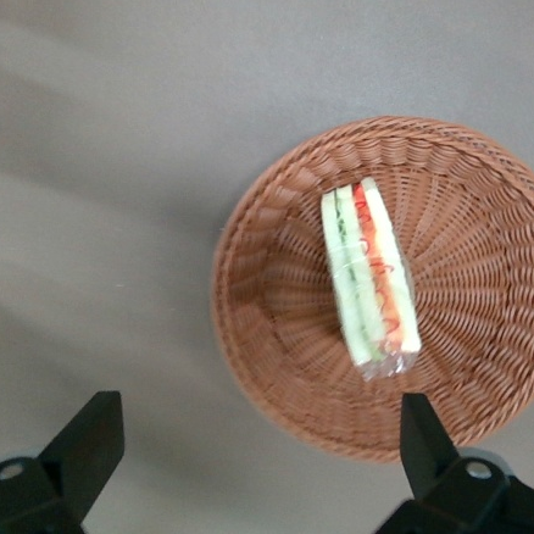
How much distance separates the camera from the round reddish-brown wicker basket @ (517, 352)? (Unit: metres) Approximately 0.408 metres
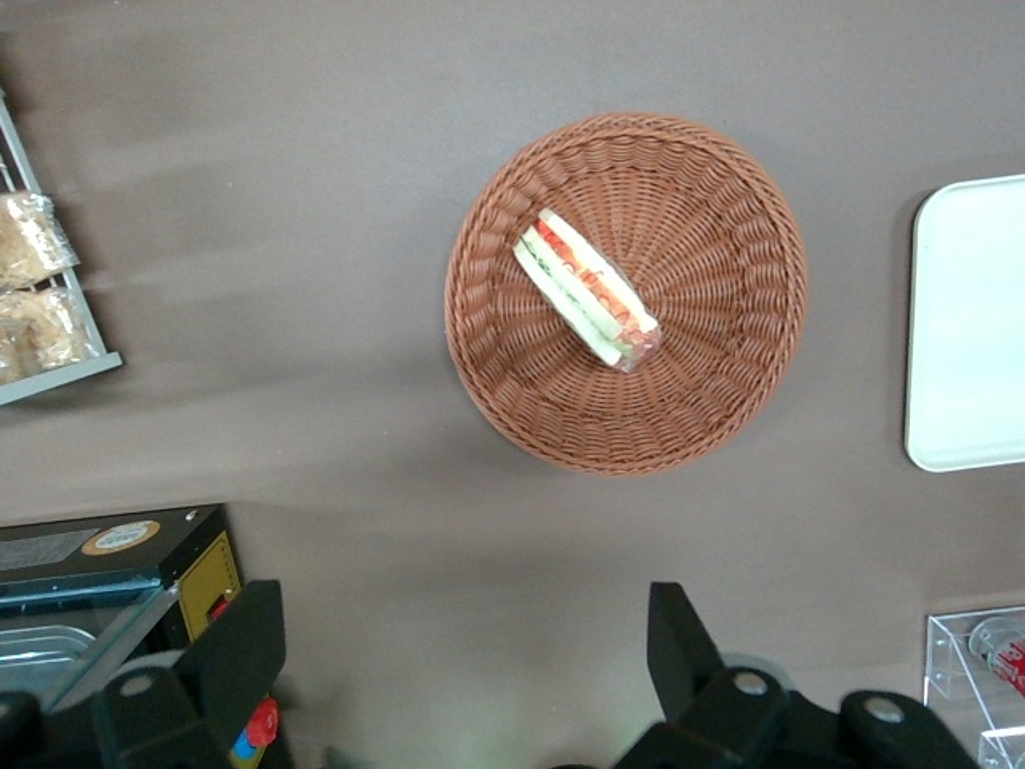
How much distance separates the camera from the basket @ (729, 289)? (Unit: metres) Approximately 0.541 metres
